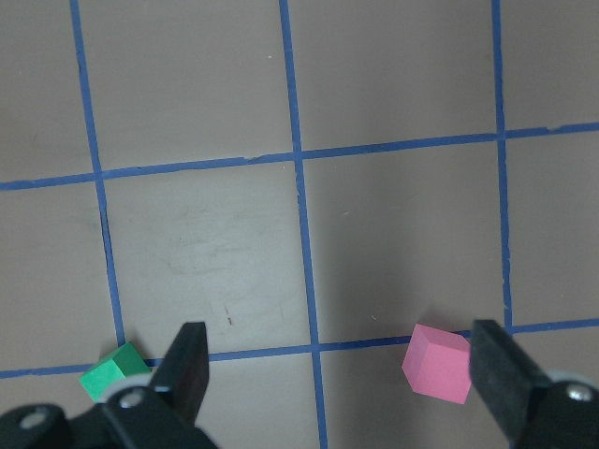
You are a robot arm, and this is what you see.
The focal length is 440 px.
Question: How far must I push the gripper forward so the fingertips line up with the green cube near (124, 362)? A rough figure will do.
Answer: 310 mm

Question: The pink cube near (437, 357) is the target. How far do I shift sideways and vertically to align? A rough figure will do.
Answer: right 122 mm / down 167 mm

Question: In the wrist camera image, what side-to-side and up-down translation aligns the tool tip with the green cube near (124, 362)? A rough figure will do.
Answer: left 231 mm / down 192 mm

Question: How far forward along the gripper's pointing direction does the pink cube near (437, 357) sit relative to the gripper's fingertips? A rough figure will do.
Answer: 284 mm

